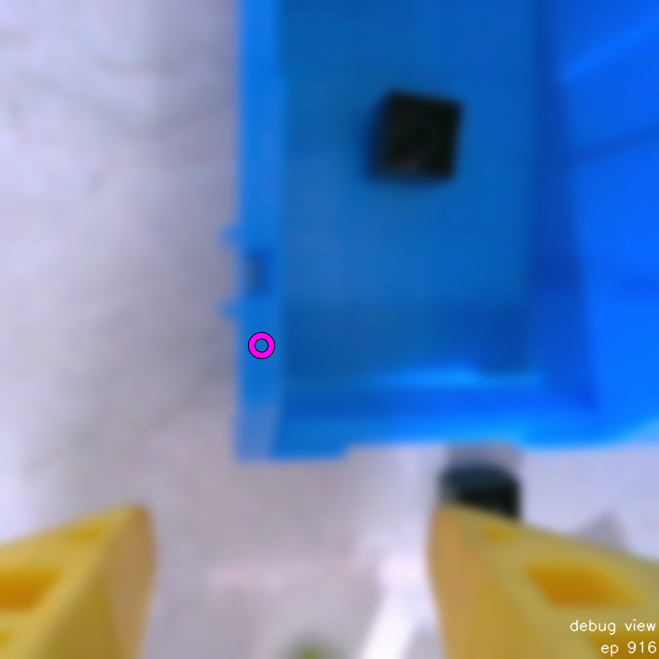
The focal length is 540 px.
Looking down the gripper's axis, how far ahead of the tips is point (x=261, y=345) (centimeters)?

5

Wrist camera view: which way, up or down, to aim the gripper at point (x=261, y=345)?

up

